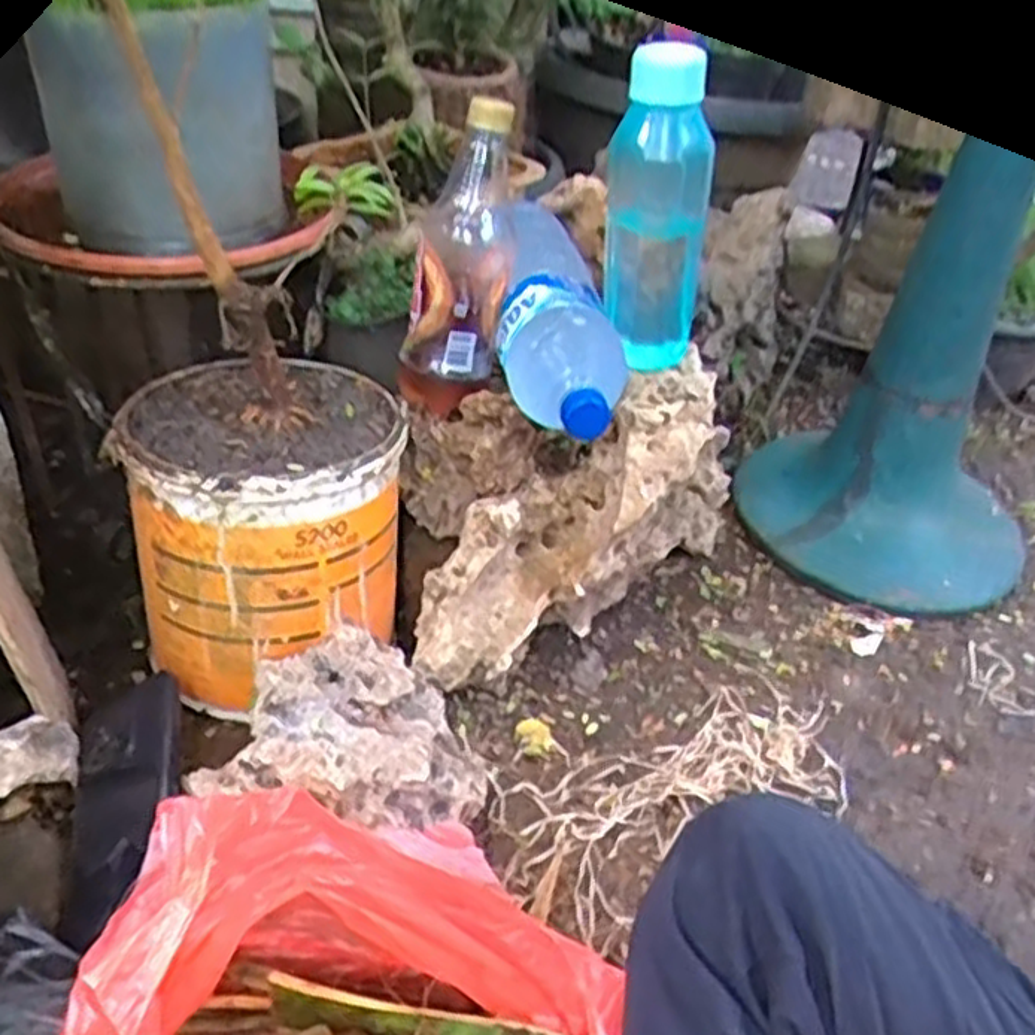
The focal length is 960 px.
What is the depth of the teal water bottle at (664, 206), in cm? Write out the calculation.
Edges: (660, 41), (652, 372)
Actual span ≈ 24.6 cm
Span in pixels = √((660 - 652)² + (372 - 41)²) = 331 px
Distance = focal length × actual span / span in pixels = 960 × 24.6 / 331 = 71.3 cm
